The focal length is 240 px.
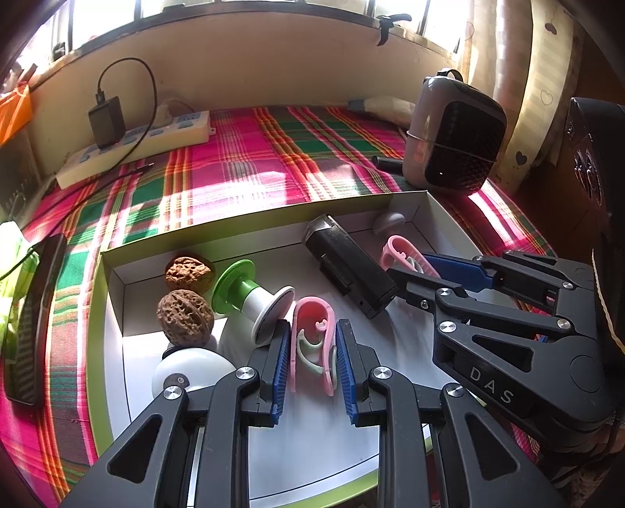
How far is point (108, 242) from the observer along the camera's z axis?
0.149 meters

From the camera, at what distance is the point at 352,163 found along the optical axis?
251 mm

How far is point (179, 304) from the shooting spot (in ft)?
0.339

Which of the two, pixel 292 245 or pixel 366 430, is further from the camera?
pixel 292 245

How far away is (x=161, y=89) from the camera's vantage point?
0.259 metres

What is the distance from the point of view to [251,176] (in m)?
0.215

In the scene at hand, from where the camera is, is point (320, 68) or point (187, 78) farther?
point (320, 68)

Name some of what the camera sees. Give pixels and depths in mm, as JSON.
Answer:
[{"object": "grey knob", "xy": [387, 221], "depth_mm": 164}, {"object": "black block", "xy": [348, 266], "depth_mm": 131}]

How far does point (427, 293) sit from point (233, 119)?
0.368 m

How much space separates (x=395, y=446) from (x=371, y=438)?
0.067 metres

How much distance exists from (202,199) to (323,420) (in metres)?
0.190

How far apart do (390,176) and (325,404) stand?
0.764 feet

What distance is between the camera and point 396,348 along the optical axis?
13.1 centimetres

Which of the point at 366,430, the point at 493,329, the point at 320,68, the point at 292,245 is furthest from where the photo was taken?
the point at 320,68

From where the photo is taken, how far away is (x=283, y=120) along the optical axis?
0.325 metres

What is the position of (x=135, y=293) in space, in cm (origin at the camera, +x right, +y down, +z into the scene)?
(-11.7, 1.9, 12.7)

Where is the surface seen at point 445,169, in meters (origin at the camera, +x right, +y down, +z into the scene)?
(0.139, -0.100, 0.209)

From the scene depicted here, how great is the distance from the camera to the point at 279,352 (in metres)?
0.092
